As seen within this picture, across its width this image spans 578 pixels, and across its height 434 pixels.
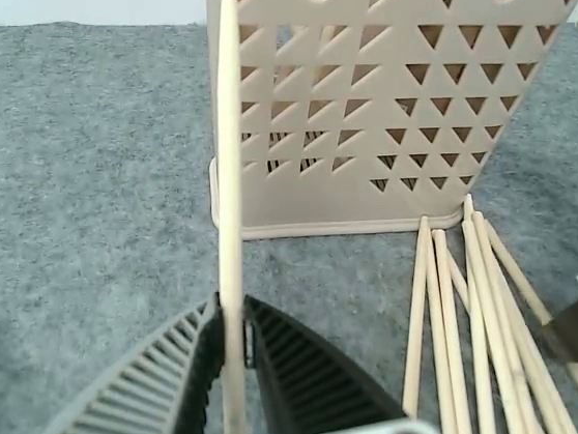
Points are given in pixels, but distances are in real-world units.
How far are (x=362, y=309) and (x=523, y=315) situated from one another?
3.09 inches

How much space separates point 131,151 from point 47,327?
12.5cm

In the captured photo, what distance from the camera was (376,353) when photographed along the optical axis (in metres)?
0.209

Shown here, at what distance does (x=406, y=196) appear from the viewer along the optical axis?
24.3cm

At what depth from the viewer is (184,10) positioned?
40.3 centimetres

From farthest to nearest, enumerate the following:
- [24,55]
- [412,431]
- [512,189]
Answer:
[24,55] → [512,189] → [412,431]

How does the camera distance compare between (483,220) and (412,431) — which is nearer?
(412,431)

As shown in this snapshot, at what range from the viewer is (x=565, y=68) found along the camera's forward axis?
0.402m

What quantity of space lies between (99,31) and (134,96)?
10.3 centimetres

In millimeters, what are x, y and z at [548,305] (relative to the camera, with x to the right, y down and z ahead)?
(128, 44, 235)

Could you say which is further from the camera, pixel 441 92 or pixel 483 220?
pixel 483 220

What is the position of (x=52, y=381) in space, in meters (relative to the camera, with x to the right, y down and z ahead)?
(-0.097, 0.068, 0.189)

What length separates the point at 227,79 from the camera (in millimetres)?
125

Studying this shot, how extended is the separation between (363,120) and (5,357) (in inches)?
7.19

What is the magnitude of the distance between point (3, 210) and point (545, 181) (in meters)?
0.319

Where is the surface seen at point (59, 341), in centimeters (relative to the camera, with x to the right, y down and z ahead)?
(-10.0, 5.4, 20.1)

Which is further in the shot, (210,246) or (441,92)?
(210,246)

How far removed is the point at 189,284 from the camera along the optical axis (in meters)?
0.226

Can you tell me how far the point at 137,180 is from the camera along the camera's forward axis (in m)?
0.273

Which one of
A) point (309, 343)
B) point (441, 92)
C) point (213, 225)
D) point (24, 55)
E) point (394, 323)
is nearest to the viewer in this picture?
point (309, 343)

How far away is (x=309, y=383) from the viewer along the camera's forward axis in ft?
0.297

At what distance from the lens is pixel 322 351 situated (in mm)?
99

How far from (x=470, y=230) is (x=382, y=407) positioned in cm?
19.4
